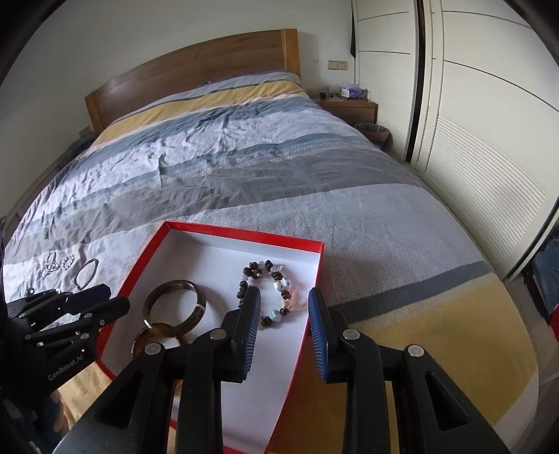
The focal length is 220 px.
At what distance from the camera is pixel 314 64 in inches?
54.50

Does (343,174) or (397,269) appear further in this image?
(343,174)

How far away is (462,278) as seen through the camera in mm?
192

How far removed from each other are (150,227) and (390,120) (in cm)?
149.7

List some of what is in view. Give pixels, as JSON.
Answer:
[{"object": "dark-beaded bracelet", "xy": [271, 292]}]

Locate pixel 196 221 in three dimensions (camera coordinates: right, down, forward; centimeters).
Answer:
(-12.2, -0.8, 30.4)

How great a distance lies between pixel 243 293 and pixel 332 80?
189.4cm

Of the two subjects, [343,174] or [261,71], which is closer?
[343,174]

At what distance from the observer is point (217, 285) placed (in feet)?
0.743

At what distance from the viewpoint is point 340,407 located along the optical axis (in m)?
0.126

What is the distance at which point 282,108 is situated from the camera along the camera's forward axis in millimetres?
824

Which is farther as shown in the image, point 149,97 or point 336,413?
point 149,97

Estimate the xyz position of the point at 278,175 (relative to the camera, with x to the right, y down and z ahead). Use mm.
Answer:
(-3, -93, 386)

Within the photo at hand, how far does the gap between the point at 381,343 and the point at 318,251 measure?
0.110m

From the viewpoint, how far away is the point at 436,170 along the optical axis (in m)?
0.915

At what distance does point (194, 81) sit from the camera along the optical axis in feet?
4.231

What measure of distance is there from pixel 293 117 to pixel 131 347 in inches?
29.44

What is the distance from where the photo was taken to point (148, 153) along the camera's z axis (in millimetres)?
639
